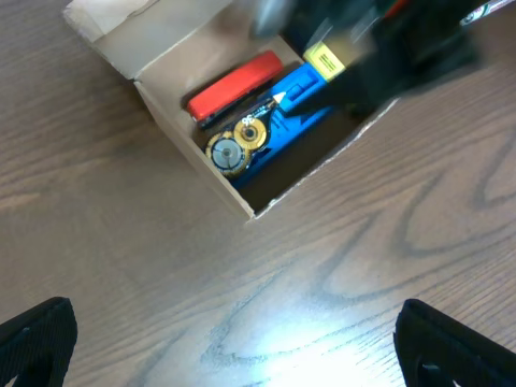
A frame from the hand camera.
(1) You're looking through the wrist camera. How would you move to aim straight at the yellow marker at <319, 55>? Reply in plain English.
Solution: For the TCP to aim directly at the yellow marker at <319, 55>, the required in-plane correction is 8.9 cm right and 4.3 cm up.
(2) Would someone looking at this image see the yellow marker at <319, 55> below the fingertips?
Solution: No.
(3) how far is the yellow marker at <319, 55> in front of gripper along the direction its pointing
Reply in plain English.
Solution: In the pointing direction, the distance still to close between the jaws and the yellow marker at <319, 55> is 30.9 cm.
